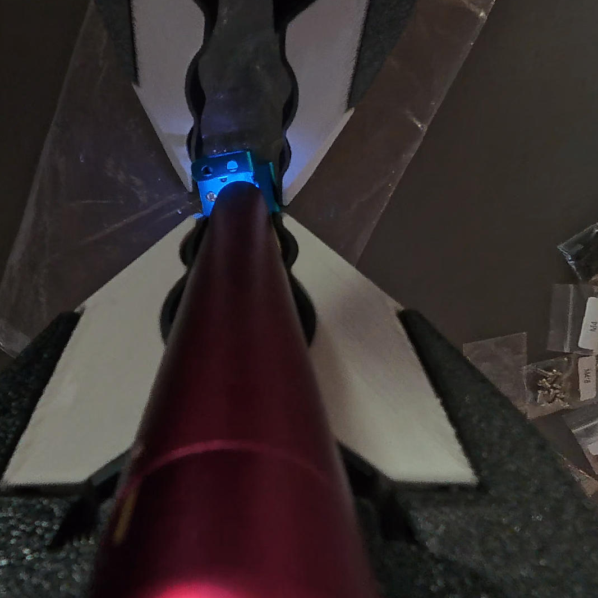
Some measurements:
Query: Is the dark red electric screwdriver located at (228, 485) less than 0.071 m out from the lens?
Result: yep
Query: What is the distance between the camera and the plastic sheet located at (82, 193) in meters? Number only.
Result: 0.217
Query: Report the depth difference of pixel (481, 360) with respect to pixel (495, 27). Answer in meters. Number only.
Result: 0.067
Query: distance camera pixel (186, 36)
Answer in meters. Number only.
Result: 0.138
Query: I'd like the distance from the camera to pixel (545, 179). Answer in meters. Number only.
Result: 0.262
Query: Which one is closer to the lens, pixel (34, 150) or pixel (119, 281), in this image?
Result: pixel (119, 281)
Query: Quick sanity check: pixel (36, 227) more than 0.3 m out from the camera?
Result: nope
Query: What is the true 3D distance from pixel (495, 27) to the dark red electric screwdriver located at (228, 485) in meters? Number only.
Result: 0.258
